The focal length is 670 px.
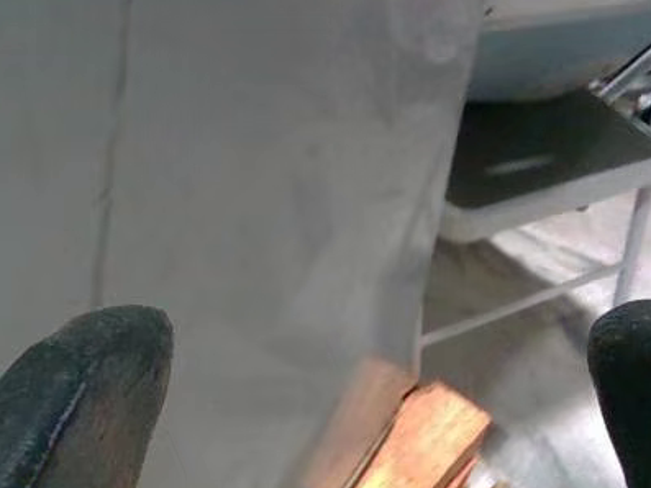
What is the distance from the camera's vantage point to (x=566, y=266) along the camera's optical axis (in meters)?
1.193

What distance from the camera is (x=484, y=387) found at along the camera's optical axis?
97.3cm

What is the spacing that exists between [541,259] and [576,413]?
1.106 ft

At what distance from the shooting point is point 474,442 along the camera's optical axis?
0.712 metres

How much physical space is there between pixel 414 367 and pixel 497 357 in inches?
14.56

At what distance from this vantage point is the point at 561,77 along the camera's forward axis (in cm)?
84.7

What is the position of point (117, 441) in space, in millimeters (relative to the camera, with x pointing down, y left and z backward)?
(23, 24, -76)

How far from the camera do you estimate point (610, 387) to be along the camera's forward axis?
9.2 cm

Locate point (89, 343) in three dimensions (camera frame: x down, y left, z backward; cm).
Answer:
(1.2, 2.8, -7.9)

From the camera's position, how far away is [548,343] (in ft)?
3.436

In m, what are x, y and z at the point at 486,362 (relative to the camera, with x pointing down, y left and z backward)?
(0.183, -0.247, -1.008)

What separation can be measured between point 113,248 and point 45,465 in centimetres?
14.9

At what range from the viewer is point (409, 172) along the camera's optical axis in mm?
449

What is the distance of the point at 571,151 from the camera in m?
0.810

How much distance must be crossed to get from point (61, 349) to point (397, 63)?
12.48 inches

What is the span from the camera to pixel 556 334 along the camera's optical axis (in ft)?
3.492
